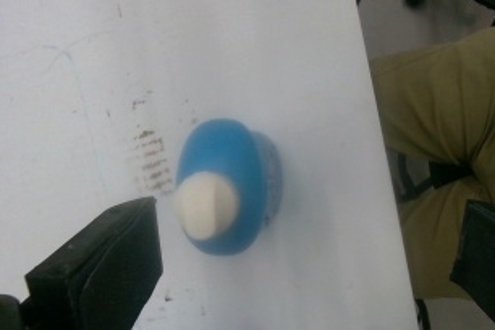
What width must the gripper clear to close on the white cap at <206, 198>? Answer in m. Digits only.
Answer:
0.03
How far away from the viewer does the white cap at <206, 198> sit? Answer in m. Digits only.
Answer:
0.17
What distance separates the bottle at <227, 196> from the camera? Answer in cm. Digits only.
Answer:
18
